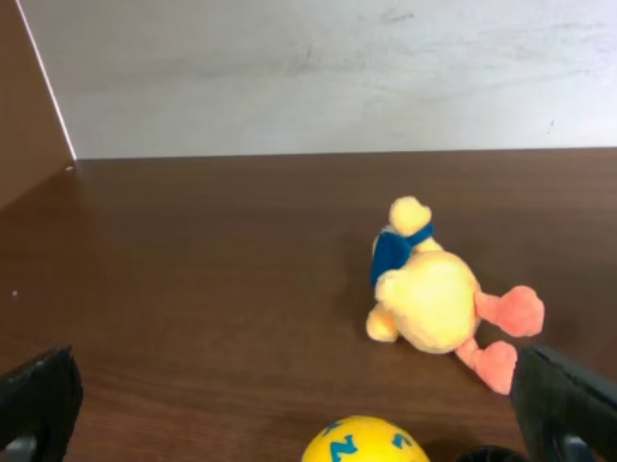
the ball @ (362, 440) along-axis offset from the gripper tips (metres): 0.06
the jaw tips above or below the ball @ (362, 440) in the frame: above
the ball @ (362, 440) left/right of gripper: right
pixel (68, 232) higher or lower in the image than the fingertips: higher
